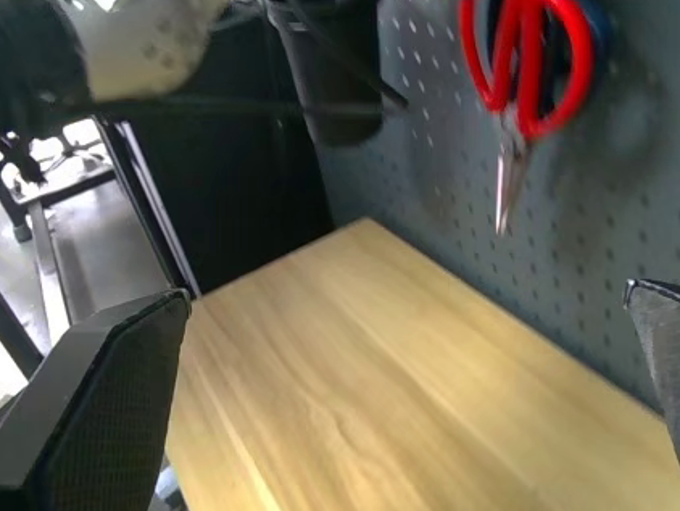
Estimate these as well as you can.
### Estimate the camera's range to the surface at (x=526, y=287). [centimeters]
The depth is 49.2 cm.

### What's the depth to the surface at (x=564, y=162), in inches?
The camera is 15.2 in from the surface at (x=564, y=162).

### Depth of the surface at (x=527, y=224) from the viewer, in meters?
Looks like 0.452 m.

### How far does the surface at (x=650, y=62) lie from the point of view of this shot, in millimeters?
Somewhere near 301 mm.

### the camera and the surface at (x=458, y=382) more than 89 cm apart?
No.

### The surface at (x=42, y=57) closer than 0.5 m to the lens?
Yes.

